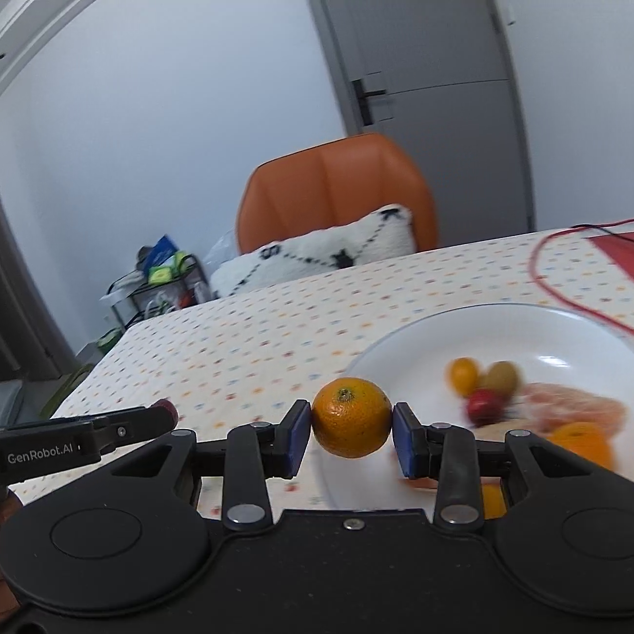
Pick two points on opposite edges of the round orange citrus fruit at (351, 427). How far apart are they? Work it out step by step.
True size: about 3.1 cm
Edges: (351, 377), (351, 458)
Size in the image = 458 - 377 = 81 px
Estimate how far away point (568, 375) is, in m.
0.22
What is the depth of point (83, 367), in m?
2.21
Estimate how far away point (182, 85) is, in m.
1.45
